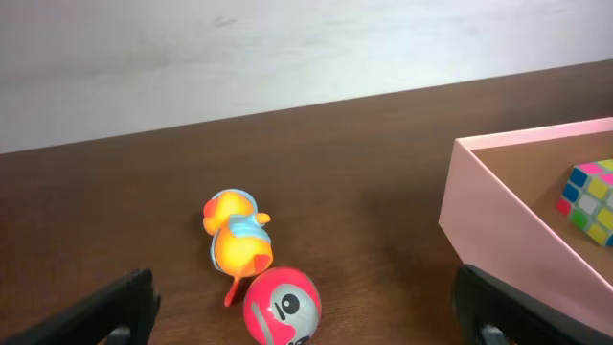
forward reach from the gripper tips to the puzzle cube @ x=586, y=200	7in
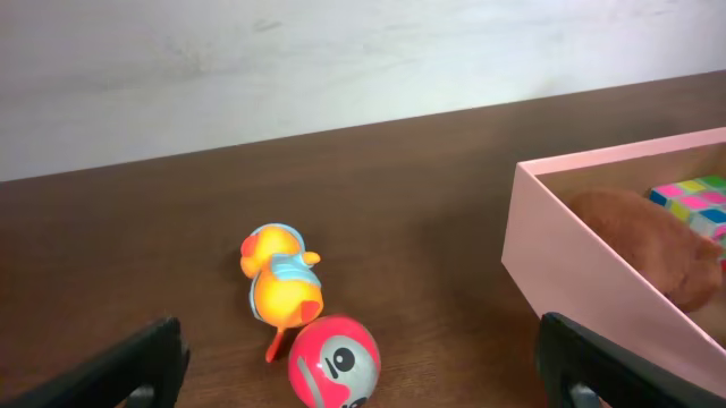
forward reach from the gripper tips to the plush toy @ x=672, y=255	5in
